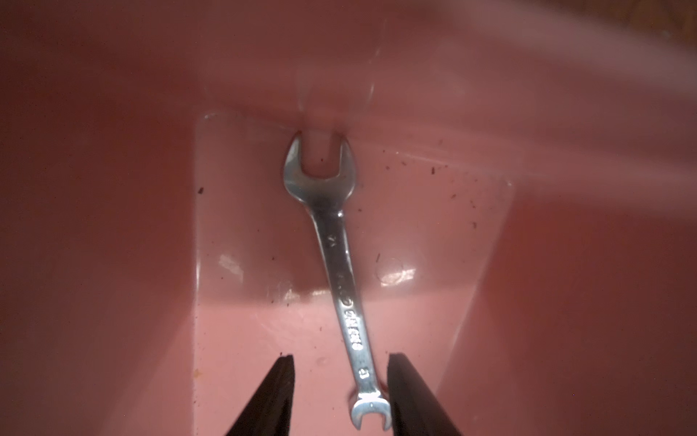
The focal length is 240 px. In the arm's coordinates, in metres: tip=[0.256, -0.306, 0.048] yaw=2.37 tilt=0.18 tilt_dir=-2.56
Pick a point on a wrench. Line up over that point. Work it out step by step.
Wrench: at (339, 263)
Going straight down, the gripper lands at: (343, 310)
Error right in the picture ≈ -0.001 m
Error up in the picture ≈ 0.024 m
Picture right, in the arm's axes = (cos(yaw), sin(yaw)) = (cos(2.37), sin(2.37)) = (-0.717, 0.697)
Picture up, in the arm's axes = (-sin(yaw), cos(yaw)) = (-0.697, -0.717)
Move = error right · picture right + error up · picture up = -0.001 · (-0.717, 0.697) + 0.024 · (-0.697, -0.717) = (-0.016, -0.018) m
Goal = tip + move = (0.256, -0.306) + (-0.016, -0.018) = (0.240, -0.324) m
Length of the move = √((-0.016)² + (-0.018)²) = 0.024 m
Already lined up (within 0.02 m)? 0.024 ≥ 0.02, so no
